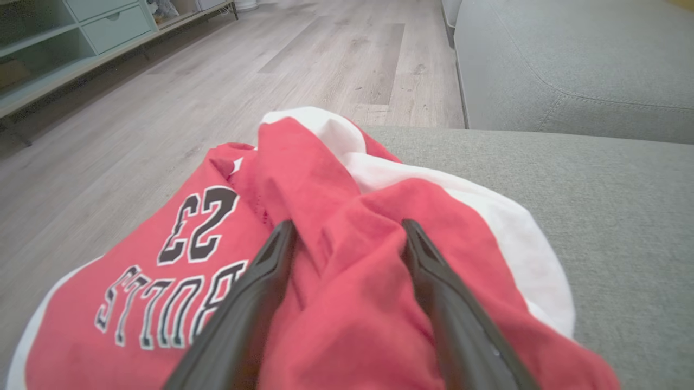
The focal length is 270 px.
Of the spot at (331, 199) and the spot at (347, 32), the more remote from the camera is the spot at (347, 32).
The spot at (586, 317) and the spot at (417, 206) differ in depth, and the closer of them is the spot at (417, 206).
The straight-line distance between the spot at (442, 327) and the spot at (331, 199) is 5.6 centimeters.
Of the spot at (442, 327) and the spot at (248, 96), the one nearer the lens is the spot at (442, 327).
The camera sees the spot at (422, 91) at a depth of 115.2 centimeters.
Going straight from the spot at (586, 317) to the spot at (248, 96) covers 138.3 centimeters.
In the real scene, the spot at (417, 206) and the spot at (422, 91) are separated by 119.8 centimeters, point to point.
